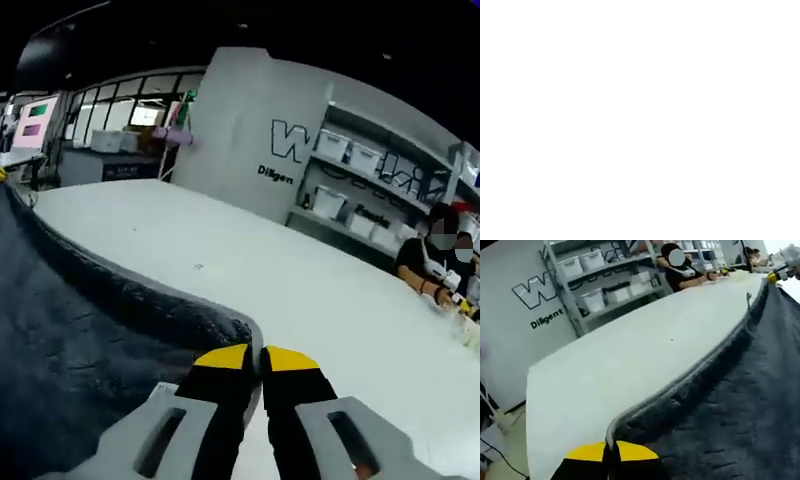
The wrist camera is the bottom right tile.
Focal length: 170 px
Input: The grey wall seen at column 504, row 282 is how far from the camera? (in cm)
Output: ~162.2 cm
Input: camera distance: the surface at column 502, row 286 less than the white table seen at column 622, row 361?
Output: nope
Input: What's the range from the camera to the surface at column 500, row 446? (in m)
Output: ~1.113 m
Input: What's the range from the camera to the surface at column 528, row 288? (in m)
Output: ~1.889 m
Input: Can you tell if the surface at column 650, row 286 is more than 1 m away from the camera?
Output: yep
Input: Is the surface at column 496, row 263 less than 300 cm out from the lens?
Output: yep
